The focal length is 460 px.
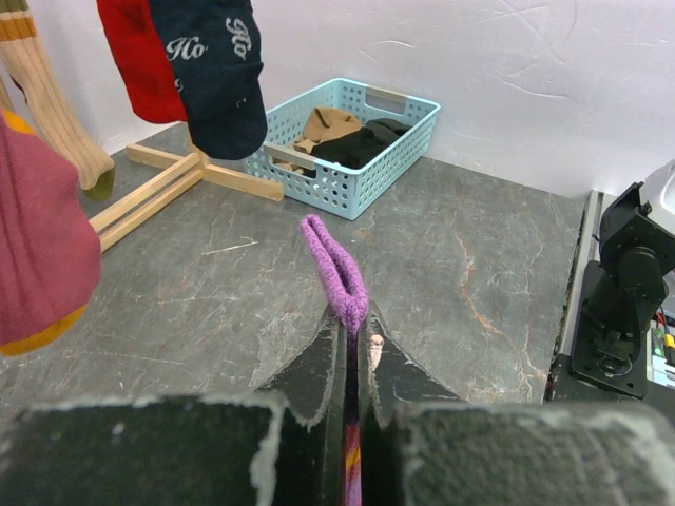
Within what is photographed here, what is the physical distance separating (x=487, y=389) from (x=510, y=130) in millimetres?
474

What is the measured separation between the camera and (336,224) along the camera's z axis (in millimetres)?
623

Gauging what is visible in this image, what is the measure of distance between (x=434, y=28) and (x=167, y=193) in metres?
0.477

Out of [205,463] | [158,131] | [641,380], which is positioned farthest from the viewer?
[158,131]

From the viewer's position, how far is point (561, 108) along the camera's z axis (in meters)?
0.680

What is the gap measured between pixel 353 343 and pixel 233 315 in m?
0.399

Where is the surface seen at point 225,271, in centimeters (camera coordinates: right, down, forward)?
(-13.1, 2.2, 54.2)

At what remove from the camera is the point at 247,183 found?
67.2 cm

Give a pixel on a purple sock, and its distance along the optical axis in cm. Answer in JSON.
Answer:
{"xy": [336, 264], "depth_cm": 14.9}

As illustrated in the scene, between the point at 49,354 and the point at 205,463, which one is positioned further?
the point at 49,354

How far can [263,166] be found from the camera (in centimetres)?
65.2

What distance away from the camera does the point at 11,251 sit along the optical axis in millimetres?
240

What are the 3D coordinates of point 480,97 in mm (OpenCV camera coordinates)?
(233, -253, 731)

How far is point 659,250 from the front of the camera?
0.396 metres

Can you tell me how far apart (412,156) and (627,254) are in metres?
0.393

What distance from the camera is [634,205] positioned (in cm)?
41.1

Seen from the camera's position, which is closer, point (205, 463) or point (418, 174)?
point (205, 463)

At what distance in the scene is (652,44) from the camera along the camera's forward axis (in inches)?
23.06
